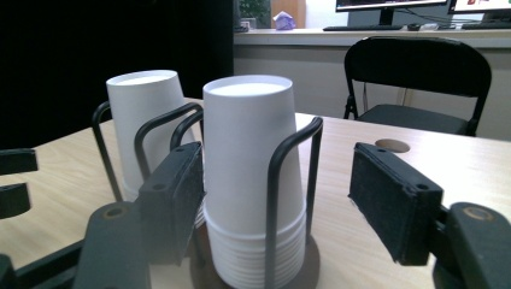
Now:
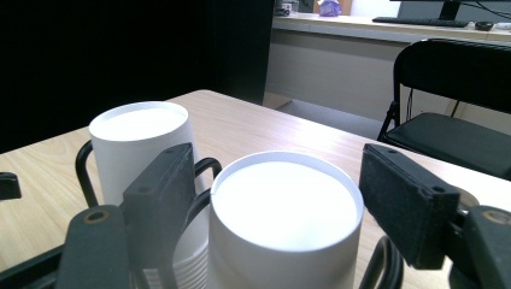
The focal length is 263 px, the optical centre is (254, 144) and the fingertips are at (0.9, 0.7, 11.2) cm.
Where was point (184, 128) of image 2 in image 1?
[175, 79]
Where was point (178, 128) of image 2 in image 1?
[171, 78]
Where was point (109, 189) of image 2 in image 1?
[123, 135]
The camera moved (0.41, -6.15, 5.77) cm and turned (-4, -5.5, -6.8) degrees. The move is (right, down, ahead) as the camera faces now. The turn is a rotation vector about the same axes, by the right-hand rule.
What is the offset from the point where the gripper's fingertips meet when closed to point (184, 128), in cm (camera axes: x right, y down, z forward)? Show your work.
In image 1: (175, 79)
Lens distortion: small
Corrected for the turn = (175, 79) rotated by (4, 5.5, 6.8) degrees = (210, 53)
Shift in y = 53 − 128 = -75 px
Pixels from centre = 53 − 144 = -91 px
Depth = (focal length × move down − pixels from centre × move ahead) / shift = (263 × (-6.15) − (-91) × 5.77) / (-75) = (-1617.45 − (-525.07)) / (-75) = -1092.38 / (-75) = 14.6 cm
Right of the camera = (x − centre x) × depth / focal length = (184 − 254) × 14.6 / 263 = -3.9 cm
Down from the camera = (y − centre y) × depth / focal length = (128 − 144) × 14.6 / 263 = -0.9 cm
Offset = (right, down, depth) − fingertips = (-3.9, -0.9, 14.6) − (0.9, 0.7, 11.2) = (-4.8, -1.6, 3.4) cm
Is that point where the fingertips would close? no
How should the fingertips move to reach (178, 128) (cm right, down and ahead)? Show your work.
In image 1: (171, 78)
Lens distortion: small
Corrected for the turn = (171, 78) rotated by (4, 5.5, 6.8) degrees = (206, 52)
Shift in y = 52 − 128 = -76 px
Pixels from centre = 52 − 144 = -92 px
Depth = (focal length × move down − pixels from centre × move ahead) / shift = (263 × (-6.15) − (-92) × 5.77) / (-76) = (-1617.45 − (-530.84)) / (-76) = -1086.61 / (-76) = 14.3 cm
Right of the camera = (x − centre x) × depth / focal length = (178 − 254) × 14.3 / 263 = -4.1 cm
Down from the camera = (y − centre y) × depth / focal length = (128 − 144) × 14.3 / 263 = -0.9 cm
Offset = (right, down, depth) − fingertips = (-4.1, -0.9, 14.3) − (0.9, 0.7, 11.2) = (-5.0, -1.6, 3.1) cm
Is that point where the fingertips would close? no
